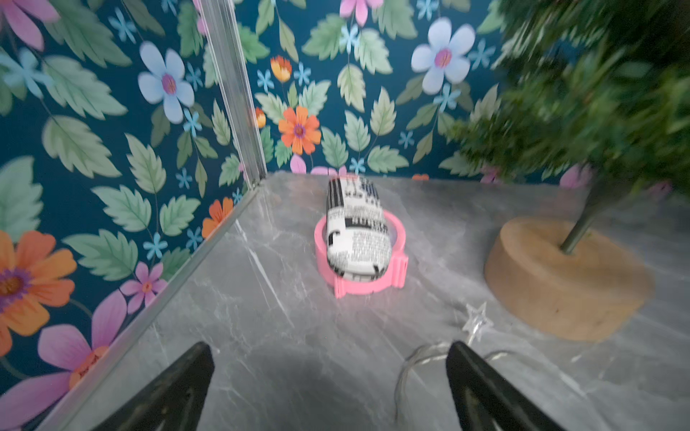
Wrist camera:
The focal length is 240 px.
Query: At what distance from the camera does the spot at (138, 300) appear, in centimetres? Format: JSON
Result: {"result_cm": 32.7}
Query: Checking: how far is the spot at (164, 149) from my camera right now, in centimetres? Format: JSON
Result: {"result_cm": 34.7}
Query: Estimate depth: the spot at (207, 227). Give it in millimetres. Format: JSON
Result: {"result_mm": 441}
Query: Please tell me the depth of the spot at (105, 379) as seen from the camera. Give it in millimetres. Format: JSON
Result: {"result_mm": 215}
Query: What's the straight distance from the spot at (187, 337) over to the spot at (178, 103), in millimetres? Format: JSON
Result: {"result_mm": 312}
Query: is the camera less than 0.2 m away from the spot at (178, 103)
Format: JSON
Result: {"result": false}
